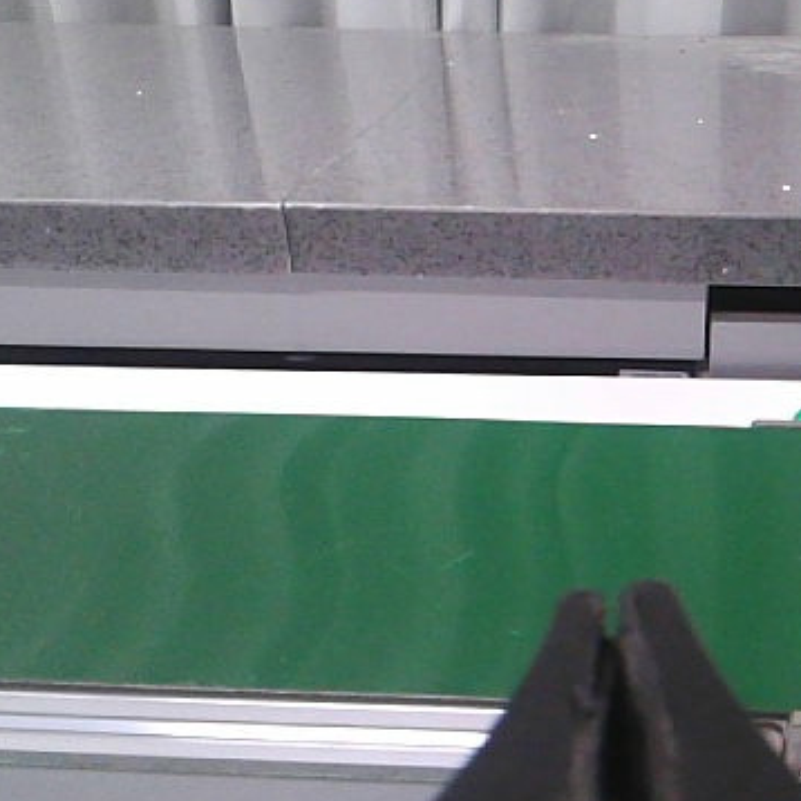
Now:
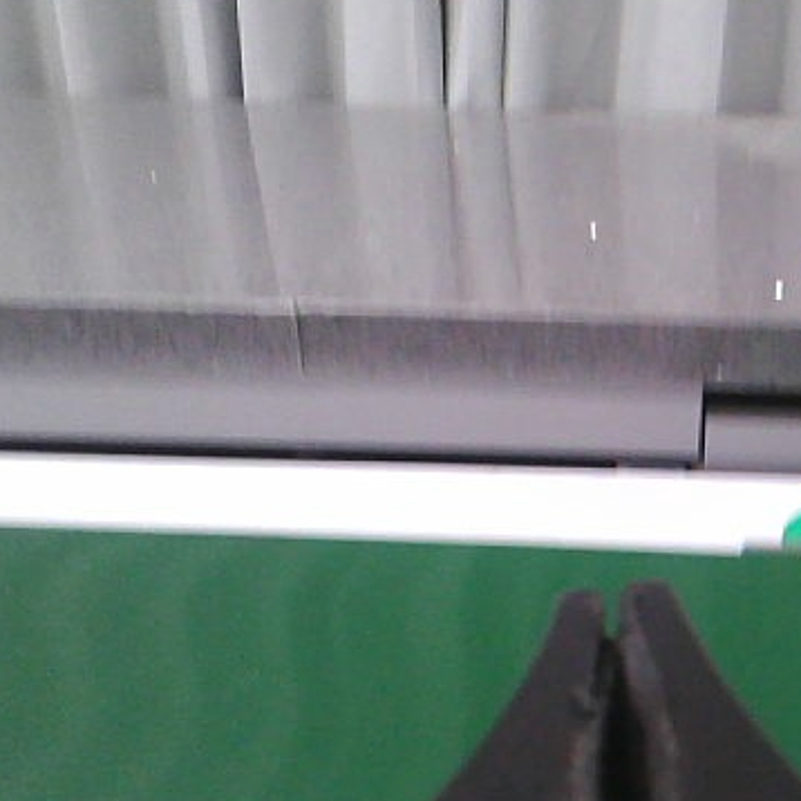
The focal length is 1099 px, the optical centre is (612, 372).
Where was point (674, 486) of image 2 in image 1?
[679, 384]
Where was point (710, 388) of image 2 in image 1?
[715, 286]
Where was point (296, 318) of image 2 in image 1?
[282, 211]
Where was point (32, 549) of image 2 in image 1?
[9, 429]
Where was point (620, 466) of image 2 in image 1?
[623, 372]
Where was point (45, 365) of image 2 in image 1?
[27, 268]
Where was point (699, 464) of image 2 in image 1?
[704, 371]
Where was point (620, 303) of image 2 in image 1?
[622, 199]
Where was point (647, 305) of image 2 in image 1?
[650, 201]
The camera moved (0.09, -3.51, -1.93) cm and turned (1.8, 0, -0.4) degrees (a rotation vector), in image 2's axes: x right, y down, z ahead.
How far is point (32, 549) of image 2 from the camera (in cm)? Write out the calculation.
Same point in image 1: (9, 429)
Lens distortion: small
Corrected for the turn = (9, 429) rotated by (-1.8, 0, 0.4) degrees = (7, 459)
Parallax in y = 459 − 549 = -90 px
Pixels from centre = 459 − 372 = 87 px
Depth = (focal length × move down − pixels from centre × move ahead) ÷ parallax = (1099 × (-3.51) − 87 × (-1.93)) ÷ (-90) = (-3857.49 − (-167.91)) ÷ (-90) = -3689.58 ÷ (-90) = 41.0 cm
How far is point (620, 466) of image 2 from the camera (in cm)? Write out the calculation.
Same point in image 1: (623, 372)
Lens distortion: small
Corrected for the turn = (623, 372) rotated by (-1.8, 0, 0.4) degrees = (623, 407)
Parallax in y = 407 − 466 = -59 px
Pixels from centre = 407 − 372 = 35 px
Depth = (focal length × move down − pixels from centre × move ahead) ÷ parallax = (1099 × (-3.51) − 35 × (-1.93)) ÷ (-59) = (-3857.49 − (-67.55)) ÷ (-59) = -3789.94 ÷ (-59) = 64.2 cm
